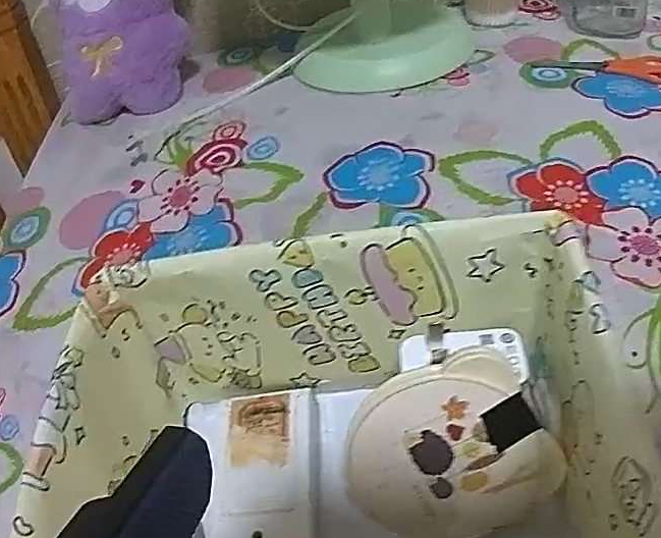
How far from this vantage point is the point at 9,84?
0.592 m

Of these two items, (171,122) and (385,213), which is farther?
(171,122)

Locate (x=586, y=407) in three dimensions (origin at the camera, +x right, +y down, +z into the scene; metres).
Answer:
(0.081, 0.045, 0.187)

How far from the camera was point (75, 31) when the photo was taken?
1.705ft

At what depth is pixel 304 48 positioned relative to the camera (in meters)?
0.566

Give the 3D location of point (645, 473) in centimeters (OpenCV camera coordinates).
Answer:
(8.2, 5.6, 14.5)

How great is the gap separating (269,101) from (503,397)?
0.395 metres

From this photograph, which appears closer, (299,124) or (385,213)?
(385,213)

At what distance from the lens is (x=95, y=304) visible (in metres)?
0.241

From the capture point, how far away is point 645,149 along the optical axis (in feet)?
1.295

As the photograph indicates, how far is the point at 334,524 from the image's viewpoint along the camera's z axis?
247 millimetres

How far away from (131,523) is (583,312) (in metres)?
0.157

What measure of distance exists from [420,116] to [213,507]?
336 millimetres

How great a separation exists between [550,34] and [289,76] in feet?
0.830

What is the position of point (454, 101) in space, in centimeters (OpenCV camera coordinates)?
(9.7, -13.4, 48.2)

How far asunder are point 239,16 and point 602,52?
372 mm

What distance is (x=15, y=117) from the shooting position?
616 millimetres

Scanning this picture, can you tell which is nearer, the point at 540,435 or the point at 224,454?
the point at 540,435

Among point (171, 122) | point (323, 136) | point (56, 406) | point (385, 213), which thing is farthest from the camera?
point (171, 122)

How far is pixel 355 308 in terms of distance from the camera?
0.252 meters

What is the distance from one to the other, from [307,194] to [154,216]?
11.6 centimetres

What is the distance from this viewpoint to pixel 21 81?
23.28 inches

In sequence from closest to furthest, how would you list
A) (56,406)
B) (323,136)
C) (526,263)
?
(56,406)
(526,263)
(323,136)
